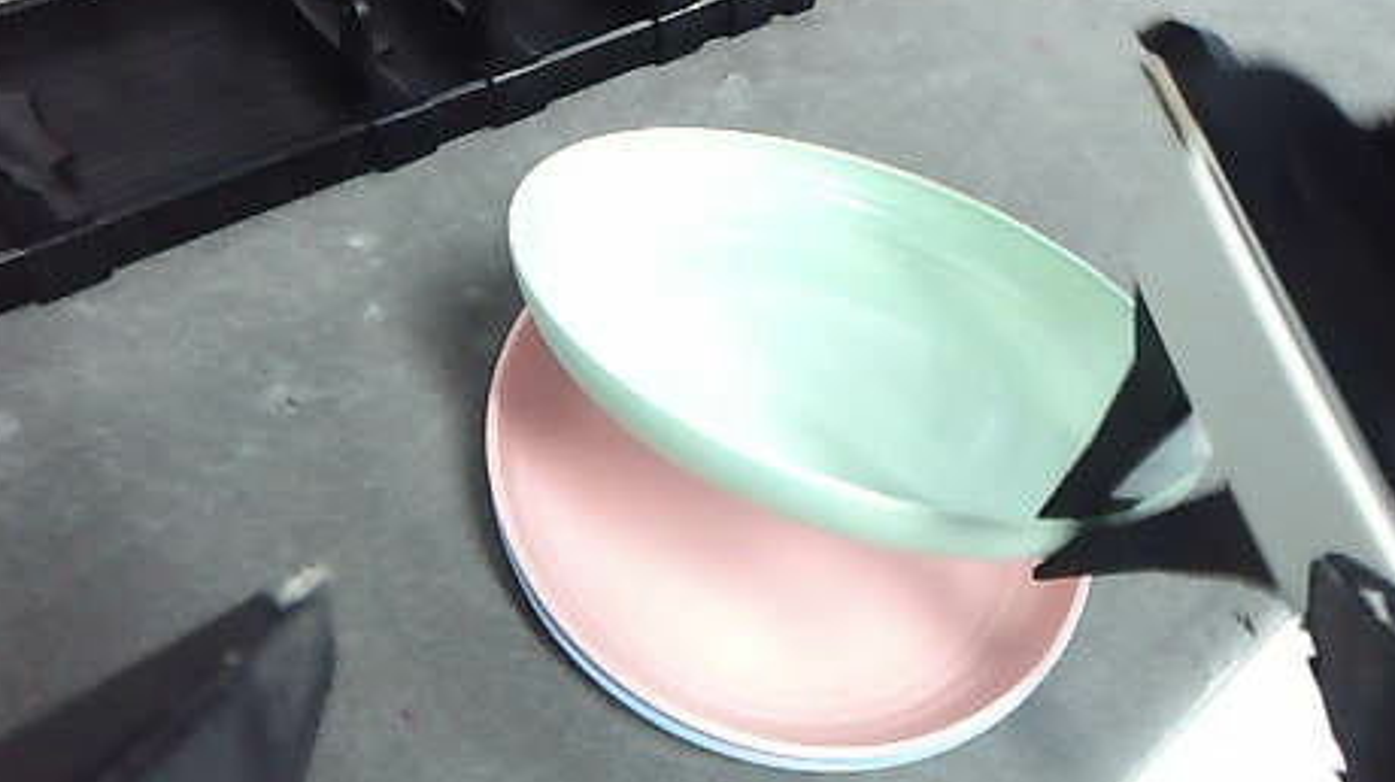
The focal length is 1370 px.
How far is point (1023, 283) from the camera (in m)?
0.435
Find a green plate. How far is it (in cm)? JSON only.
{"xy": [823, 331], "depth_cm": 41.7}
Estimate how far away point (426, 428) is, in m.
0.449
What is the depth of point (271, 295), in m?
0.465
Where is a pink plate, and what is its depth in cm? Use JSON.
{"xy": [789, 638], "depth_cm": 42.6}
